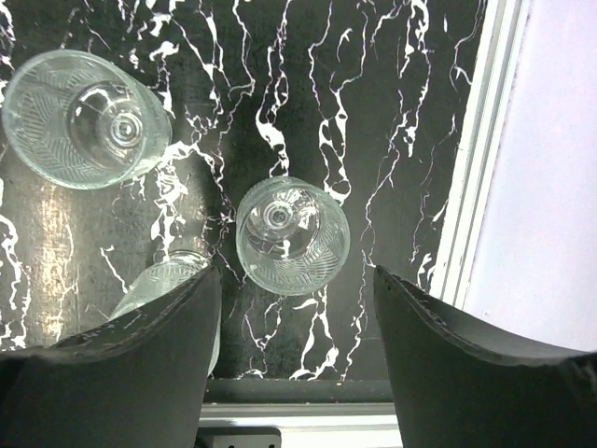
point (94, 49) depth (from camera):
27.4 cm
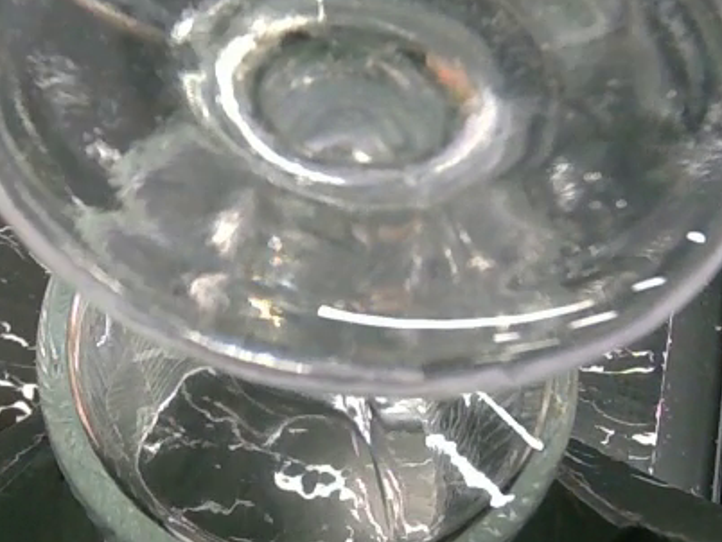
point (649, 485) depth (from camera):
9.2 cm
